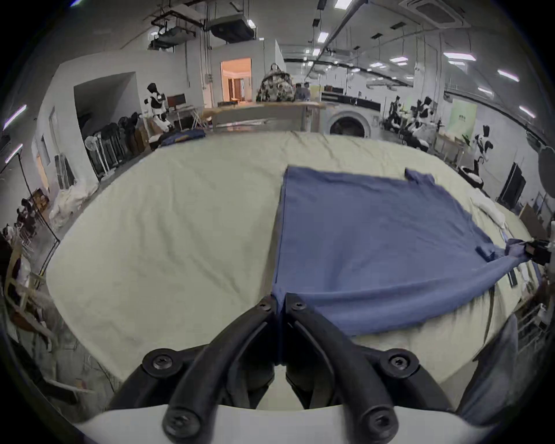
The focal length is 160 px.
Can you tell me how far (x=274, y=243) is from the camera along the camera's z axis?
0.903 feet

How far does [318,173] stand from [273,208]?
0.180 m

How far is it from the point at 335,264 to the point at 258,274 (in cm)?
11.0

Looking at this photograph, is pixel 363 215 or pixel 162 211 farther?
pixel 162 211

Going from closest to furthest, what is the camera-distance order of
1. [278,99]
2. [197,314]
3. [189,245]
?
1. [197,314]
2. [189,245]
3. [278,99]

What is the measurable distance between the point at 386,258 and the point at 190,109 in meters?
6.070

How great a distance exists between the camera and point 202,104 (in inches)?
169.51

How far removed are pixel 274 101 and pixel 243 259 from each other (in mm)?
1263

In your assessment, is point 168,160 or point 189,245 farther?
point 168,160

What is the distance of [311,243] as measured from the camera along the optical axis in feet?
0.743

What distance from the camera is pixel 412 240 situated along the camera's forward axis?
0.734 ft

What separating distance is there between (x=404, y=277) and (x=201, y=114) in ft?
3.465

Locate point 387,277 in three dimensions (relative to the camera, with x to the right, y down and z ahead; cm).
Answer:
(14.7, 7.3, 18.0)

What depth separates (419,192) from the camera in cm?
36.1

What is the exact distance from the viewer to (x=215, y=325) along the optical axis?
173mm

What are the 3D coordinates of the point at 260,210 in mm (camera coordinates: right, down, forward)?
(-35, -25, 336)

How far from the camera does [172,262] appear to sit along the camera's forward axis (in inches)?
9.29

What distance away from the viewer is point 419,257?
0.199 metres

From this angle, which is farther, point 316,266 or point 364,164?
point 364,164

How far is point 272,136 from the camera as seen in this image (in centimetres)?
76.7

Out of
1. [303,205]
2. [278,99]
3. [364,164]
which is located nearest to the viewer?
[303,205]

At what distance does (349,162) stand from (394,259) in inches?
17.51

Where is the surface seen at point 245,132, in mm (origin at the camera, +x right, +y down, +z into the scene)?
(-183, -515, 846)
